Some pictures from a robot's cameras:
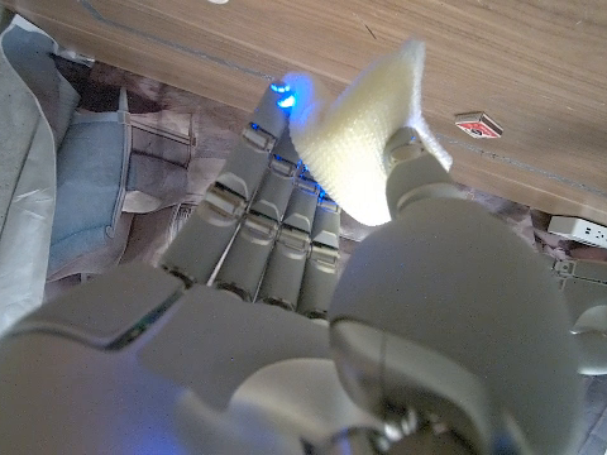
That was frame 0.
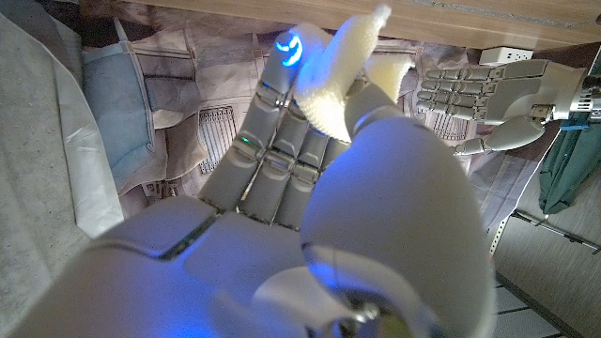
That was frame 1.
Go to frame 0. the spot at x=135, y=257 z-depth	0.695 m
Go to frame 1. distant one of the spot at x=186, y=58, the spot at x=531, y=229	The spot at x=531, y=229
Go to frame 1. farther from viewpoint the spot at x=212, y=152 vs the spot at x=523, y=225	The spot at x=523, y=225
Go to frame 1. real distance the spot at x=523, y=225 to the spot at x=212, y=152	2.348 m
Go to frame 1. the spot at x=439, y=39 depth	0.678 m
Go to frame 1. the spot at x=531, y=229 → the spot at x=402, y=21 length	2.042 m
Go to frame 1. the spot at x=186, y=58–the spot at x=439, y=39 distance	0.782 m
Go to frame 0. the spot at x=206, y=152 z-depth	0.677 m
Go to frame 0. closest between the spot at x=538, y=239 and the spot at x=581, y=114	The spot at x=581, y=114
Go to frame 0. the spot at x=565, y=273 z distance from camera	0.348 m
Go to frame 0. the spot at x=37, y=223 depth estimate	0.608 m
